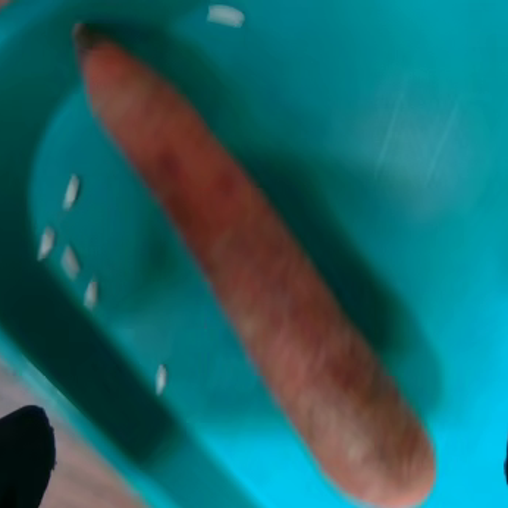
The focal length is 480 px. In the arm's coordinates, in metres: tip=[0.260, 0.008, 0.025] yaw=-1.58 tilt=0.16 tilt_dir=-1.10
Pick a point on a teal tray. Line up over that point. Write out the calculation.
Teal tray: at (491, 146)
Spot straight below the gripper: (273, 410)
Gap right in the picture: about 0.053 m
Gap up in the picture: about 0.052 m
Picture right, in the arm's axes = (cos(yaw), sin(yaw)) = (cos(-1.58), sin(-1.58)) = (-0.009, -1.000)
Picture up, in the arm's axes = (-sin(yaw), cos(yaw)) = (1.000, -0.009)
Move = gap right * picture right + gap up * picture up = 0.053 * (-0.009, -1.000) + 0.052 * (1.000, -0.009) = (0.052, -0.053) m
Goal = tip + move = (0.260, 0.008) + (0.052, -0.053) = (0.312, -0.045) m
Distance to move = sqrt(0.052^2 + (-0.053)^2) = 0.074 m
Lined up to begin with (within 0.02 m)? 0.074 >= 0.02, so no
